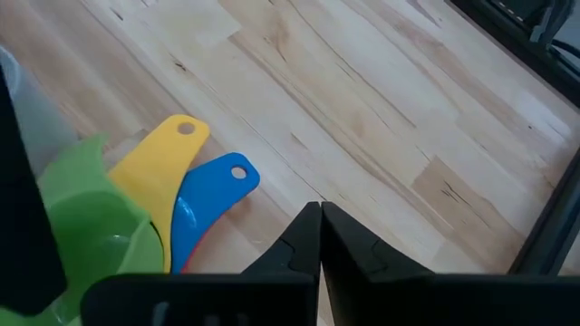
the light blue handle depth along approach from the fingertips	6.3cm.
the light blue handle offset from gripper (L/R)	Left by 5.9cm.
